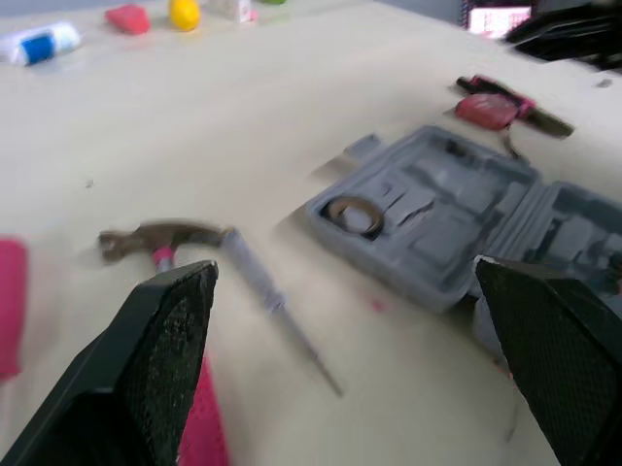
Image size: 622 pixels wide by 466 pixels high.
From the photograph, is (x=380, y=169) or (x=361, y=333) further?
(x=380, y=169)

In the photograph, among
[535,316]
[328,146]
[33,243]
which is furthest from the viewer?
[328,146]

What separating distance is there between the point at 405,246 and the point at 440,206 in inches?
2.34

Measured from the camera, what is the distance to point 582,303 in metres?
0.067

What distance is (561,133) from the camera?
41.8cm

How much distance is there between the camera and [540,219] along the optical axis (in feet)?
0.901

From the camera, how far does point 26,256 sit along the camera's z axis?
21.8cm

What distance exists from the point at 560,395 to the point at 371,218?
0.197 m

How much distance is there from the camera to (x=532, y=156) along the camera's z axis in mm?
377

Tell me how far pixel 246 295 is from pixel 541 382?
0.544ft

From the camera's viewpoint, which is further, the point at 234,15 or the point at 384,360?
the point at 234,15

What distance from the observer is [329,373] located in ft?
0.623

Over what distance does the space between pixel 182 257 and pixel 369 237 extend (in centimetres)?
11.9

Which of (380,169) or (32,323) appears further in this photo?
(380,169)

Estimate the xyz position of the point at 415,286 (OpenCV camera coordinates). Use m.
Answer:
(0.060, 0.030, 0.224)

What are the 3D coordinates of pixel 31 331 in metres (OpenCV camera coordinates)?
(-0.140, 0.048, 0.188)

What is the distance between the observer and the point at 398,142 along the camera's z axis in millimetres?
336

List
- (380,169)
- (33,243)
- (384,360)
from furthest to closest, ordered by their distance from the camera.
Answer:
(380,169) → (33,243) → (384,360)

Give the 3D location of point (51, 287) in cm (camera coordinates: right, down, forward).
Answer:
(-14.5, 2.9, 20.8)

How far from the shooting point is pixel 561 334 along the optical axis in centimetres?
6.8

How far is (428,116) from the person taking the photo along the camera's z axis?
42.2cm

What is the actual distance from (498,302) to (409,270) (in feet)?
0.454

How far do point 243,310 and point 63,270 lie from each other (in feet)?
0.354
